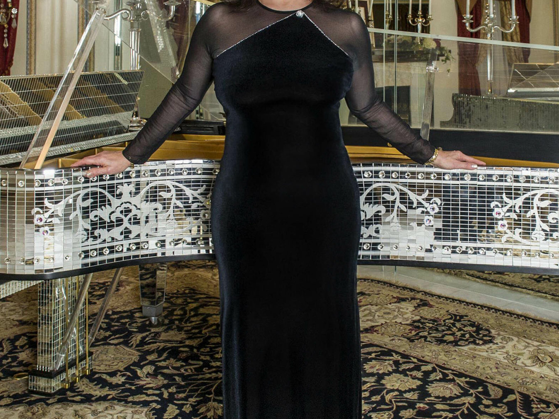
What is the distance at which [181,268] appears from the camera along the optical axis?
4.99 metres

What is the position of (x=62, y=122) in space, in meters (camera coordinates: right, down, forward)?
(-0.72, -0.29, 2.69)

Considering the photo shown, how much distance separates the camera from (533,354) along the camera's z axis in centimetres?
346

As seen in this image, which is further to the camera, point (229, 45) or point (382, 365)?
point (382, 365)

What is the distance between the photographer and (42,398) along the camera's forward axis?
305 cm

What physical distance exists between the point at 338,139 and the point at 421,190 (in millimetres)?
446

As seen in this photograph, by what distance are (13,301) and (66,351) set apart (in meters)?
1.41

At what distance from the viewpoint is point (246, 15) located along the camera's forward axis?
6.37 feet

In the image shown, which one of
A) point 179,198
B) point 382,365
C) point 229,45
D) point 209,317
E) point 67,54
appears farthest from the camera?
point 67,54

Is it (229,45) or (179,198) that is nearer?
(229,45)

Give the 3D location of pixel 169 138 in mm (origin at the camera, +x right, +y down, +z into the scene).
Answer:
(-470, -303, 3426)

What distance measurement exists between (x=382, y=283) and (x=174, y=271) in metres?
1.27

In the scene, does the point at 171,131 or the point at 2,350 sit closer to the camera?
the point at 171,131

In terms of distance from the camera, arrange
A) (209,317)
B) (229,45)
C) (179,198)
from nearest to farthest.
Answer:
(229,45) → (179,198) → (209,317)

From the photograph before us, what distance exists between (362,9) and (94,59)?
182 centimetres

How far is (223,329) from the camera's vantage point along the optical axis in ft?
6.61

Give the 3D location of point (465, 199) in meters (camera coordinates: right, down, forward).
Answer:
(0.54, -0.03, 2.27)

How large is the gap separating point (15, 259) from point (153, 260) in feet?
1.24

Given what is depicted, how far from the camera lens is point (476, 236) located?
2.26 m

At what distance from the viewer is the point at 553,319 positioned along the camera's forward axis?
3991mm

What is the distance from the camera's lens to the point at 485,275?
4799 mm

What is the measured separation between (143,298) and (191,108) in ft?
6.71

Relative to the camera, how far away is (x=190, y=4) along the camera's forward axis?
2499 mm
